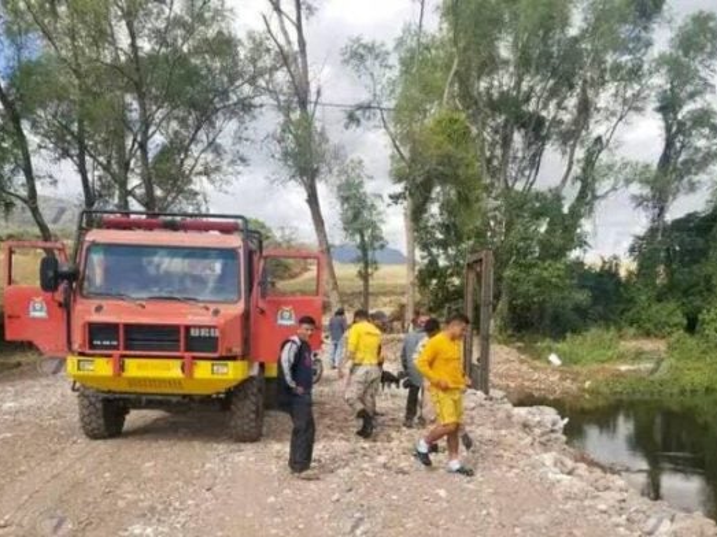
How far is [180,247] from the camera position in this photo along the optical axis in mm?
10845

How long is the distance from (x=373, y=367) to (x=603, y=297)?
3087 centimetres

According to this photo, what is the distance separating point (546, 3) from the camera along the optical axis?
36.0 m

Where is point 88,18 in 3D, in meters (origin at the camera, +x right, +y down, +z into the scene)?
(-7.54, -6.99, 26.04)

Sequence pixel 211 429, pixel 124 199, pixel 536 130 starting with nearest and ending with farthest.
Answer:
1. pixel 211 429
2. pixel 124 199
3. pixel 536 130

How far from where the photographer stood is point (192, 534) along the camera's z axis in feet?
24.6

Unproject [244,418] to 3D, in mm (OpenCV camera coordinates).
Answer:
(-1326, 1749, 10860)

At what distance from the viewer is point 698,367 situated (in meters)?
31.8

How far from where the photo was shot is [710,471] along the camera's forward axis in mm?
17636

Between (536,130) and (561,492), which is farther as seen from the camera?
(536,130)

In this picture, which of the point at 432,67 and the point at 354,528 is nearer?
the point at 354,528

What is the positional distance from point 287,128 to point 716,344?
17697mm

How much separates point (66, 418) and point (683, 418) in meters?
17.1

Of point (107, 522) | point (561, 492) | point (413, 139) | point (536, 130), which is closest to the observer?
point (107, 522)

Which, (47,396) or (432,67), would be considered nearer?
(47,396)

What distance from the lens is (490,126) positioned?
39.2 meters

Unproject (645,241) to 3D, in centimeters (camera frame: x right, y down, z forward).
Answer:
(1288, -120, 4190)

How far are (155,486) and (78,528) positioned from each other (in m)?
1.32

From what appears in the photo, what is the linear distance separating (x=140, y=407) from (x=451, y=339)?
151 inches

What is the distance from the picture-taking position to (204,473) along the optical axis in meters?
9.38

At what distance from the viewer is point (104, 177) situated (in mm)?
29334

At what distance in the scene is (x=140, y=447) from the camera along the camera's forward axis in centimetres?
1065

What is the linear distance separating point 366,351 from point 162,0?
1875 centimetres
